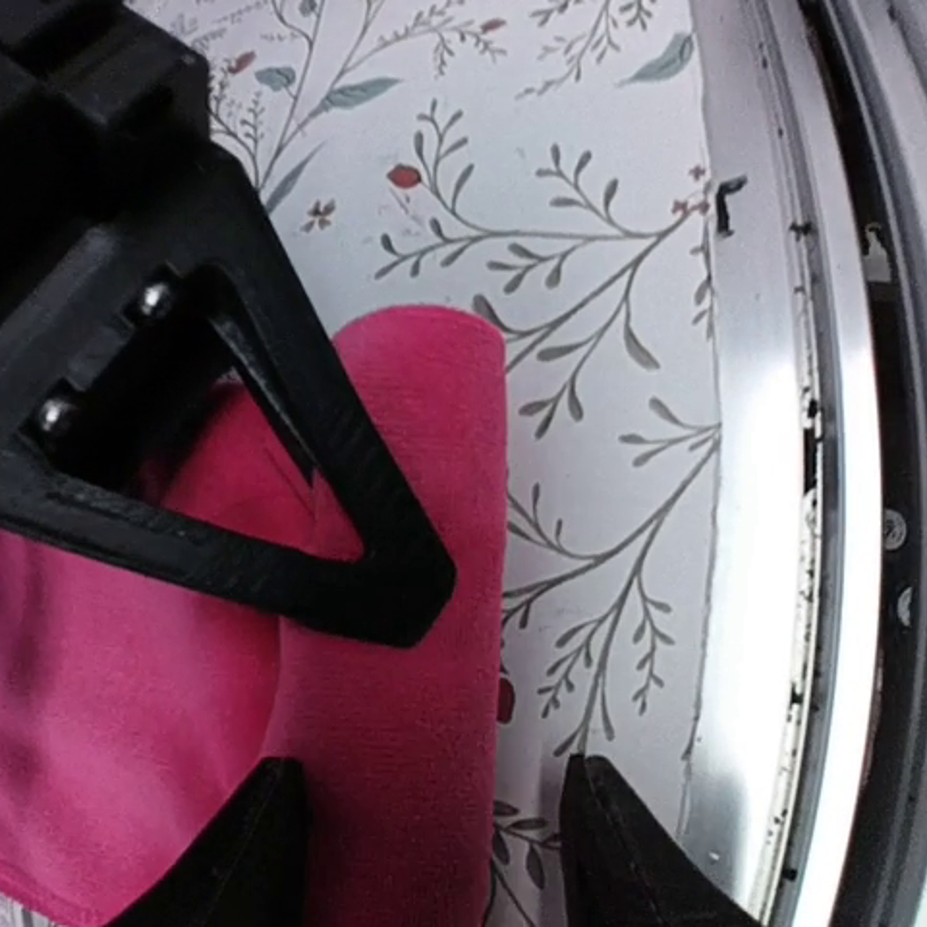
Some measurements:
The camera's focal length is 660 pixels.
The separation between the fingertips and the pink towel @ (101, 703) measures 86 millimetres.
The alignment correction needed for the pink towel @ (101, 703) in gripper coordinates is 77 millimetres left and 21 millimetres down.
